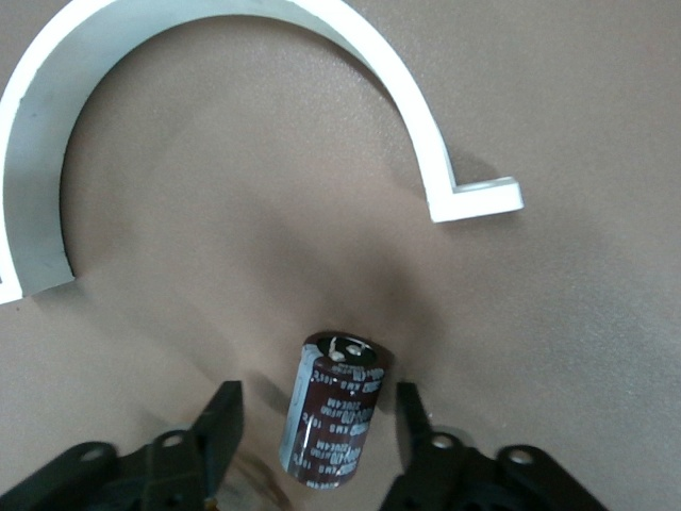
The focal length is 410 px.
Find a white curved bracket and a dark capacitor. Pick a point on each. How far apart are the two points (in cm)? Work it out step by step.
White curved bracket: pixel (405, 86), depth ≈ 12.0 cm
Dark capacitor: pixel (335, 409), depth ≈ 13.4 cm
Offset in the image plane ≈ 10.1 cm
Depth offset = 13.4 − 12.0 = 1.4 cm
Total distance = √(offset in the image plane² + depth offset²) = √(10.1² + 1.4²) = 10.2 cm
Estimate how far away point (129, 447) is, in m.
0.184
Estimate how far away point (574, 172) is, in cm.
13.3
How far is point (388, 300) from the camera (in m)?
0.151
